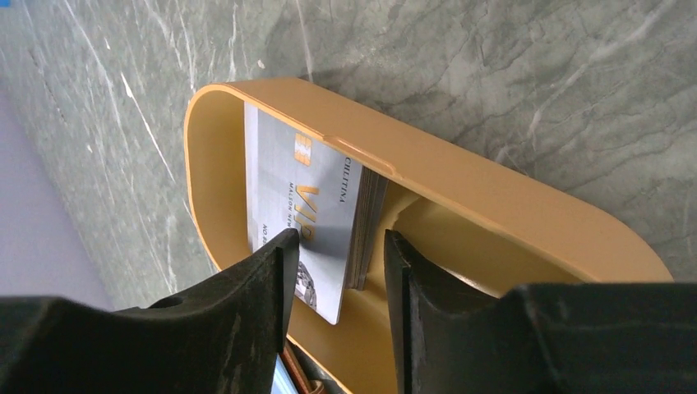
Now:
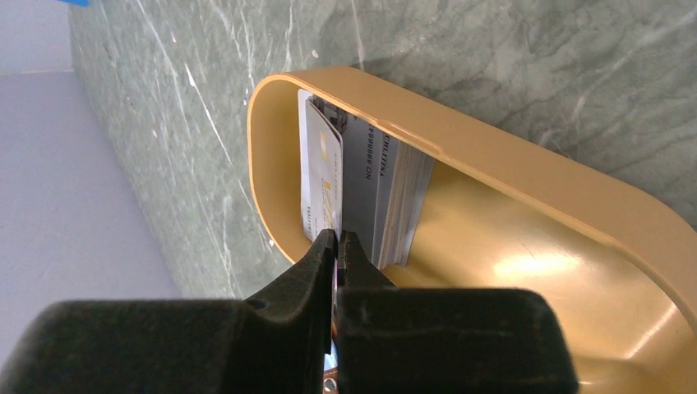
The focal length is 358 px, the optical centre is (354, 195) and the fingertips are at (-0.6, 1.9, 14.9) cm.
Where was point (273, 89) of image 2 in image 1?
[212, 100]
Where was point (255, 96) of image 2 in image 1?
[191, 108]
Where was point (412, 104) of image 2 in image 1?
[363, 119]
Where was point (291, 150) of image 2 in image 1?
[235, 167]
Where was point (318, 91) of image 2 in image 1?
[259, 103]
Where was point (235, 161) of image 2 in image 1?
[178, 178]
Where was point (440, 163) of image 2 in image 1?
[392, 183]
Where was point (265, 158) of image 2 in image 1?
[206, 176]
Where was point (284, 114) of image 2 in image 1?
[227, 128]
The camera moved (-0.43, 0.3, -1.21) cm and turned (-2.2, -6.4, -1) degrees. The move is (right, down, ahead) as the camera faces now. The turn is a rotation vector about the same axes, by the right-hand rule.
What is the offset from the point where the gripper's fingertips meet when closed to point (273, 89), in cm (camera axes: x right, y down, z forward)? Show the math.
In image 1: (212, 100)
Lens distortion: small
Without the rotation = (212, 100) rotated by (2.2, 6.4, 1) degrees = (257, 87)
Shift in x = 257 - 273 = -16 px
Pixels from centre = 257 - 354 = -97 px
Depth = (focal length · move right - pixels from centre · move ahead) / shift = (358 · (-0.43) - (-97) · (-1.21)) / (-16) = (-153.94 - 117.37) / (-16) = -271.31 / (-16) = 17.0 cm
Right of the camera = (x - centre x) · depth / focal length = (273 - 354) · 17.0 / 358 = -3.8 cm
Down from the camera = (y - centre y) · depth / focal length = (89 - 195) · 17.0 / 358 = -5.0 cm
From the fingertips = (right, down, depth) - fingertips = (-3.8, -5.0, 17.0) - (-0.6, 1.9, 14.9) = (-3.2, -6.9, 2.1) cm
Between the fingers? no
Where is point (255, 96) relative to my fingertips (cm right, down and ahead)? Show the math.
In image 1: (191, 108)
Lens distortion: small
Without the rotation = (191, 108) rotated by (2.2, 6.4, 1) degrees = (237, 95)
Shift in x = 237 - 255 = -18 px
Pixels from centre = 237 - 354 = -117 px
Depth = (focal length · move right - pixels from centre · move ahead) / shift = (358 · (-0.43) - (-117) · (-1.21)) / (-18) = (-153.94 - 141.57) / (-18) = -295.51 / (-18) = 16.4 cm
Right of the camera = (x - centre x) · depth / focal length = (255 - 354) · 16.4 / 358 = -4.5 cm
Down from the camera = (y - centre y) · depth / focal length = (96 - 195) · 16.4 / 358 = -4.5 cm
From the fingertips = (right, down, depth) - fingertips = (-4.5, -4.5, 16.4) - (-0.6, 1.9, 14.9) = (-3.9, -6.4, 1.5) cm
Between the fingers? no
